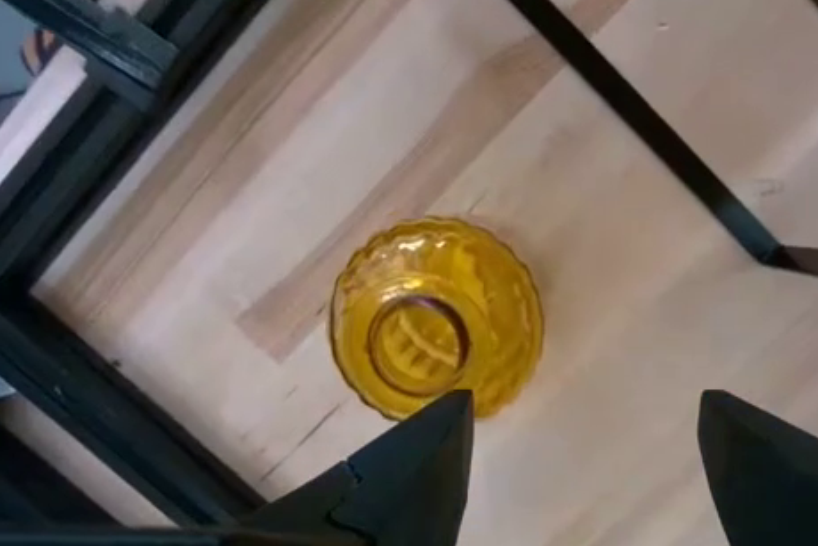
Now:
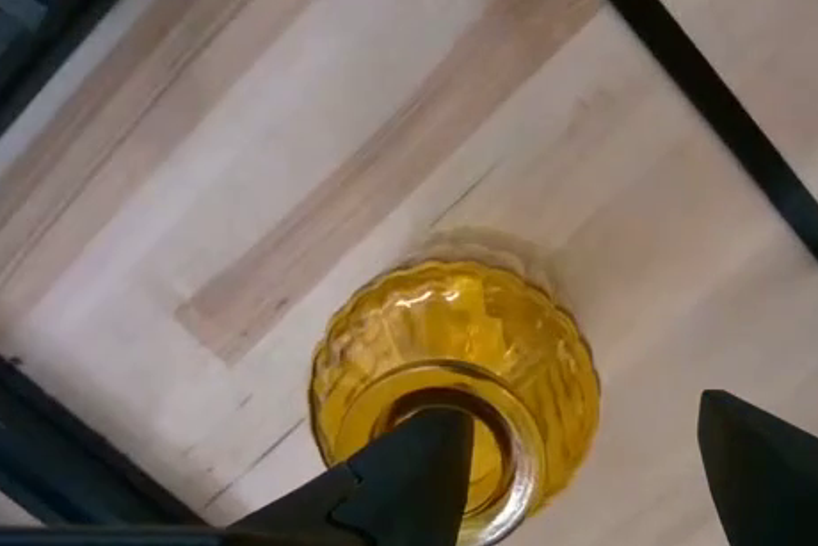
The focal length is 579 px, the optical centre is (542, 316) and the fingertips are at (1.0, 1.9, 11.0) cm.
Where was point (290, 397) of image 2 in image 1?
[328, 384]
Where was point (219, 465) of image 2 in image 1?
[271, 446]
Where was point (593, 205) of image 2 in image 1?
[565, 218]
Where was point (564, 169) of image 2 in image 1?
[540, 191]
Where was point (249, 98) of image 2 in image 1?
[295, 151]
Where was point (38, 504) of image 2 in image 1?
[136, 477]
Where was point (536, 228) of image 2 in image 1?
[521, 238]
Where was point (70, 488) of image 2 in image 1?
[160, 466]
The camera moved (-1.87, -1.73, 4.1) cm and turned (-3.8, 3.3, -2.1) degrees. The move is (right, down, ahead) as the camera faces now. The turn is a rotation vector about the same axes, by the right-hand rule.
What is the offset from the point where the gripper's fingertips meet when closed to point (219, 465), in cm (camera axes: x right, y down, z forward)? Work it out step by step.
In image 1: (271, 446)
Lens distortion: small
With the camera's turn undone = (271, 446) rotated by (3.8, -3.3, 2.1) degrees = (229, 399)
Parallax in y = 399 - 465 = -66 px
Pixels from centre = 399 - 316 = 83 px
Depth = (focal length * move down - pixels from centre * move ahead) / parallax = (579 * (-1.73) - 83 * 4.1) / (-66) = (-1001.67 - 340.3) / (-66) = -1341.97 / (-66) = 20.3 cm
Right of the camera ≈ -11.5 cm
Down from the camera ≈ 5.3 cm
Offset = (right, down, depth) - fingertips = (-11.5, 5.3, 20.3) - (1.0, 1.9, 11.0) = (-12.5, 3.4, 9.3) cm
Between the fingers? no
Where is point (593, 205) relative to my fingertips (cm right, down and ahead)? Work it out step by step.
In image 1: (565, 218)
Lens distortion: small
With the camera's turn undone = (565, 218) rotated by (3.8, -3.3, 2.1) degrees = (536, 178)
Parallax in x = 536 - 593 = -57 px
Pixels from centre = 536 - 542 = -6 px
Depth = (focal length * move right - pixels from centre * move ahead) / parallax = (579 * (-1.87) - (-6) * 4.1) / (-57) = (-1082.73 - (-24.6)) / (-57) = -1058.13 / (-57) = 18.6 cm
Right of the camera = (x - centre x) * depth / focal length = (593 - 542) * 18.6 / 579 = 1.6 cm
Down from the camera = (y - centre y) * depth / focal length = (205 - 316) * 18.6 / 579 = -3.6 cm
Offset = (right, down, depth) - fingertips = (1.6, -3.6, 18.6) - (1.0, 1.9, 11.0) = (0.6, -5.5, 7.6) cm
Between the fingers? no
